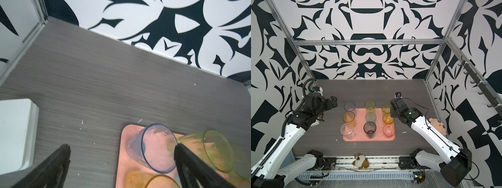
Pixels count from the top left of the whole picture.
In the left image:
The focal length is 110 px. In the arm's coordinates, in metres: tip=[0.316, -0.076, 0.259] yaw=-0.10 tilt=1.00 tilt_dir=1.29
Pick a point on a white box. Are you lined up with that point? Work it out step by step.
White box: at (8, 137)
Going straight down, the gripper lands at: (95, 153)
Error right in the picture ≈ -0.185 m
Error up in the picture ≈ 0.028 m
Picture right, in the arm's axes = (cos(yaw), sin(yaw)) = (cos(-0.10), sin(-0.10)) = (0.995, -0.100)
Picture up, in the arm's axes = (-sin(yaw), cos(yaw)) = (0.100, 0.995)
Move = error right * picture right + error up * picture up = -0.185 * (0.995, -0.100) + 0.028 * (0.100, 0.995) = (-0.181, 0.046) m
Goal = tip + move = (0.316, -0.076) + (-0.181, 0.046) = (0.135, -0.030) m
Length of the move = sqrt((-0.181)^2 + 0.046^2) = 0.187 m
Lined up (within 0.02 m)? 0.187 >= 0.02, so no
